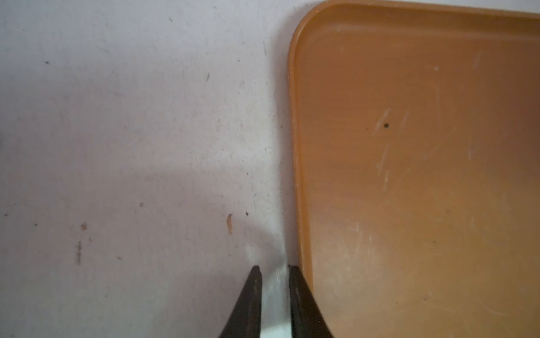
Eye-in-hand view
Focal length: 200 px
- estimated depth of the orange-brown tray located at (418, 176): 11.7 cm
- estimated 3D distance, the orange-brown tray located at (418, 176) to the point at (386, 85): 5.4 cm
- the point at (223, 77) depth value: 10.2 cm
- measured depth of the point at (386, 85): 11.4 cm
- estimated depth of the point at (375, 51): 11.3 cm
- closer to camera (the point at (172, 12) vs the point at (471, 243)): the point at (172, 12)
